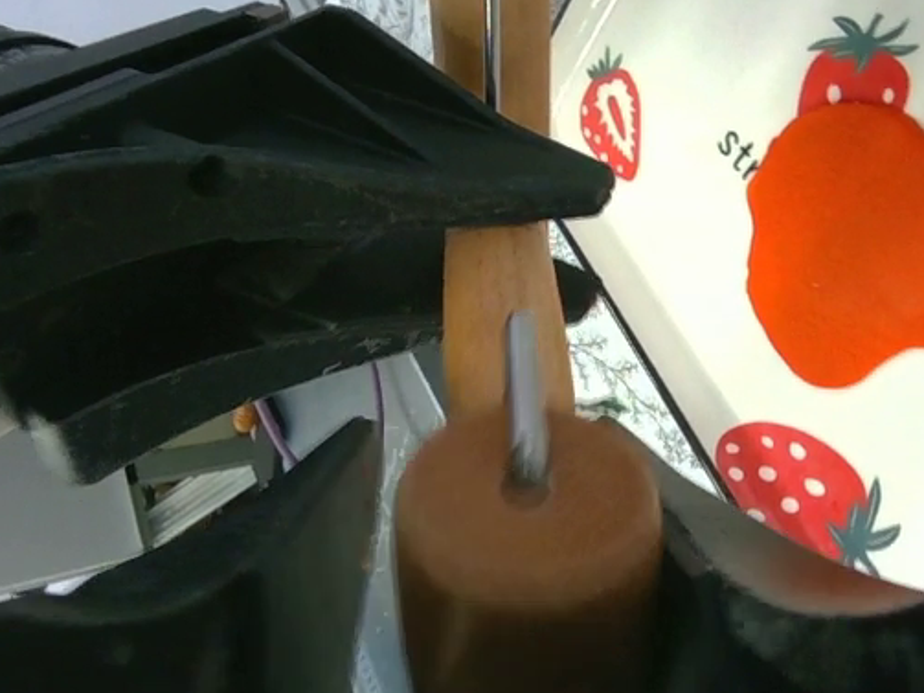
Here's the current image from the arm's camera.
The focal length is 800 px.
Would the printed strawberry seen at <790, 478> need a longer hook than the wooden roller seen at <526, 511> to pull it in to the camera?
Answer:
yes
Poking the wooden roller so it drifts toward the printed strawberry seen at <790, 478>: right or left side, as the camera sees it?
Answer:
left
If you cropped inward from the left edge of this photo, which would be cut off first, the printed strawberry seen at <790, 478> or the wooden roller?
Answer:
the wooden roller
